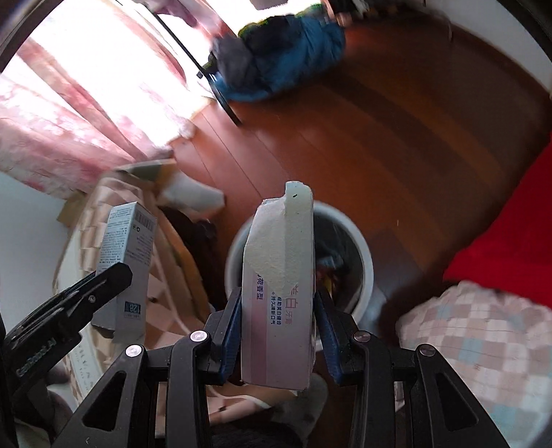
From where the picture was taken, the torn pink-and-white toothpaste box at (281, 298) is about 4.0 inches away.
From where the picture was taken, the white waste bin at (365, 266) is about 12.0 inches away.
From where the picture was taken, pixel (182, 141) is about 42.2 inches away.
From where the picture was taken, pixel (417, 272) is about 19.5 inches away.
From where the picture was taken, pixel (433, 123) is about 22.7 inches away.
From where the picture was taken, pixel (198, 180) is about 35.9 inches away.
